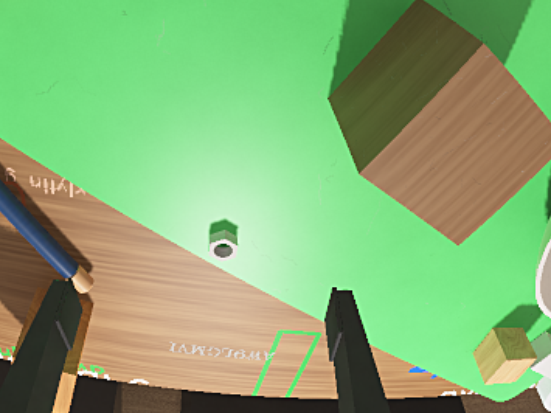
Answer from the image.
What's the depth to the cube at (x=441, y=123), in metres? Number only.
0.138
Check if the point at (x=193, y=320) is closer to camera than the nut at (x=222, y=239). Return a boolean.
false
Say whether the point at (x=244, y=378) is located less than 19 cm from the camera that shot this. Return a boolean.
false
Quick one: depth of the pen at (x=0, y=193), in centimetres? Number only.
19.4
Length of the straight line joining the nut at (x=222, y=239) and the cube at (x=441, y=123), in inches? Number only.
4.6
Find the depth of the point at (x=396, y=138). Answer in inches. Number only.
5.5
